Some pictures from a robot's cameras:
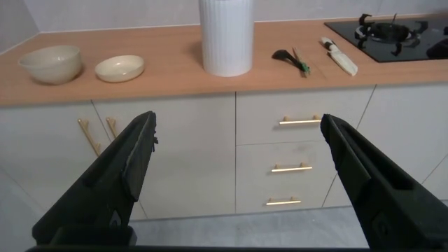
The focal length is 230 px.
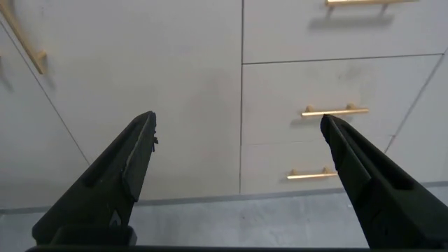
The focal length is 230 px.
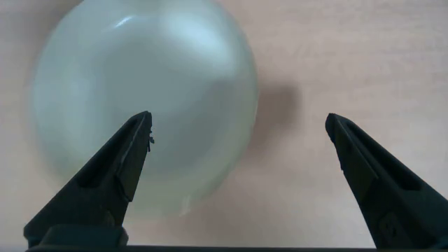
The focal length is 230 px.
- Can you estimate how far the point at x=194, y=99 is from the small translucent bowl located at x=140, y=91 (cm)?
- Around 4.6 centimeters.
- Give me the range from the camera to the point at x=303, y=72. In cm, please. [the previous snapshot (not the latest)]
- Depth: 43.7 centimeters.
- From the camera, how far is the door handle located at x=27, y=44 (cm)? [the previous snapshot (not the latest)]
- Its depth is about 36.9 centimeters.
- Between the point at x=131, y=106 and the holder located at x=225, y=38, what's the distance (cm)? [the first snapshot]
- I'd say 29.9 centimeters.
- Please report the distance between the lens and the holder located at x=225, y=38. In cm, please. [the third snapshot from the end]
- I'd estimate 54.4 centimeters.
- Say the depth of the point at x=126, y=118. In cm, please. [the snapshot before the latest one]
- Roughly 48.5 centimeters.
